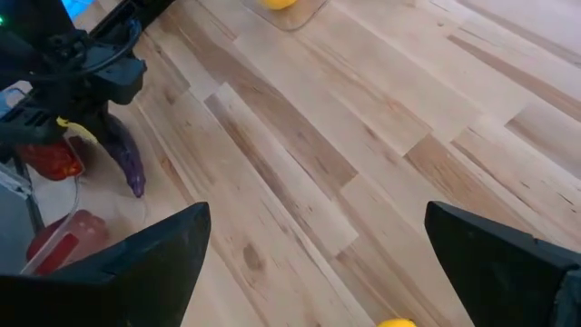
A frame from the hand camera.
How far ahead along the tool axis is the purple eggplant from the TCP?
a. 29.2 cm b. 52.5 cm
Answer: a
The purple eggplant - right of the hand or not?
a. Yes b. No
Answer: b
